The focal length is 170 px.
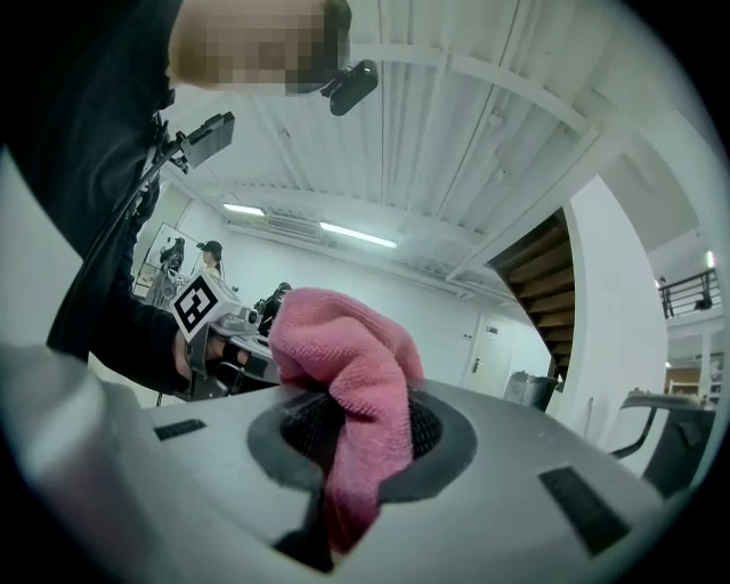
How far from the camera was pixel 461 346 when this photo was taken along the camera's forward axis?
319.5 cm

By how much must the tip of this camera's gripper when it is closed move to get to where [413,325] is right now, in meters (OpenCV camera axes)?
(1.074, 0.706, 3.265)

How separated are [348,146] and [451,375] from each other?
13.559ft

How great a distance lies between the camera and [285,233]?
11.786ft

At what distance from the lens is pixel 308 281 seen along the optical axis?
372.7cm

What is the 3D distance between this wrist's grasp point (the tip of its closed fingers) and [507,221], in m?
2.055

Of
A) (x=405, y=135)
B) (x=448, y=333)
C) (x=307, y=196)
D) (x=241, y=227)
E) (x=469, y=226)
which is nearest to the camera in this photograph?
(x=405, y=135)

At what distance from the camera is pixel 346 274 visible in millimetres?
3711

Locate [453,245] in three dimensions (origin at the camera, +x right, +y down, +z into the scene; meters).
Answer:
(1.430, -0.656, 2.441)

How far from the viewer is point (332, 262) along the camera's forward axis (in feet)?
12.434

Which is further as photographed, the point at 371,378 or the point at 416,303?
the point at 416,303

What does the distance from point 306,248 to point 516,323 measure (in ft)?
16.544

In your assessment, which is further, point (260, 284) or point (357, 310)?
point (260, 284)

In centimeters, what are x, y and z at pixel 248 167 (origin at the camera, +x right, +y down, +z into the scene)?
(-178.2, -191.9, 211.1)

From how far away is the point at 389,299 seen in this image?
3526 mm

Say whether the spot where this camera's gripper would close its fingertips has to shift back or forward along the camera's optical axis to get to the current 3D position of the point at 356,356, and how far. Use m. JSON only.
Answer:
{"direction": "back", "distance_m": 0.038}

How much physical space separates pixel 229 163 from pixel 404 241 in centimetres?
325.6

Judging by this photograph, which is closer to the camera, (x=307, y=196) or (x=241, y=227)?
(x=307, y=196)

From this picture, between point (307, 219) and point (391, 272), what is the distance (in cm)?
193.0

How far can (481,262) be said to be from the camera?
83.59 inches

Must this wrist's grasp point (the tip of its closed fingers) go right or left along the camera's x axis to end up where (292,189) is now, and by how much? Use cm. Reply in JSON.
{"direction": "left", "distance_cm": 109.2}

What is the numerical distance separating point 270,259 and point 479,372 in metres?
5.420

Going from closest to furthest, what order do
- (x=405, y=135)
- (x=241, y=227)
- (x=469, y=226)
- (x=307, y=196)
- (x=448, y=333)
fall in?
(x=405, y=135), (x=469, y=226), (x=307, y=196), (x=448, y=333), (x=241, y=227)

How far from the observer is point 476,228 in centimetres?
194.5

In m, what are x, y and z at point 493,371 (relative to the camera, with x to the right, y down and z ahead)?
(2.860, 1.794, 2.978)

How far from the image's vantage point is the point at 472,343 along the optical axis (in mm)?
3172

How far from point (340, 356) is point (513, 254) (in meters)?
2.617
